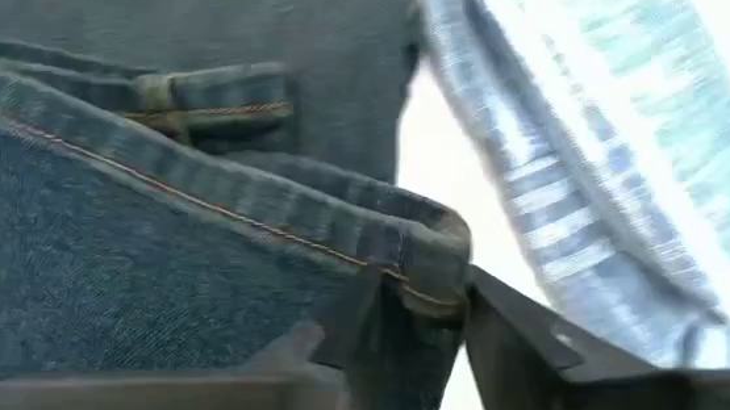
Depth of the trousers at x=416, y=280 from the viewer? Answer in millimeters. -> 97mm
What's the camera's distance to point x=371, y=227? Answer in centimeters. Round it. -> 11cm
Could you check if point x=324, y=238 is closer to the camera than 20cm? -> yes
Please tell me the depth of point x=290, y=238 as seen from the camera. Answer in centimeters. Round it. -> 12cm
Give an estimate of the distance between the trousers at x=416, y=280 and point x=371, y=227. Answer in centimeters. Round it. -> 2cm
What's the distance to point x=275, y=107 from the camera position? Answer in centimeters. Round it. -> 17cm
